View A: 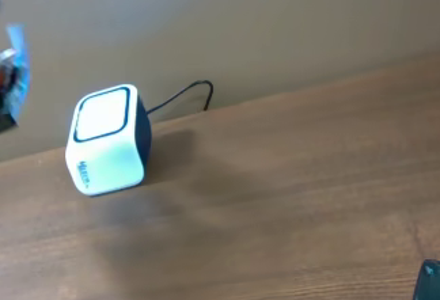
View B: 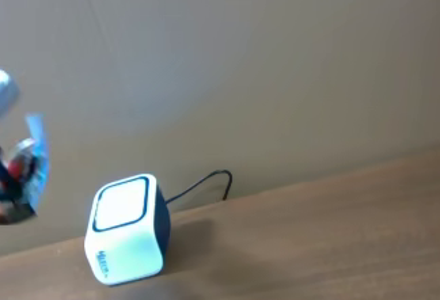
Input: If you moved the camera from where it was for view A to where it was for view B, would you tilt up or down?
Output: Up
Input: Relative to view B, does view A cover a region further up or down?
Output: Down
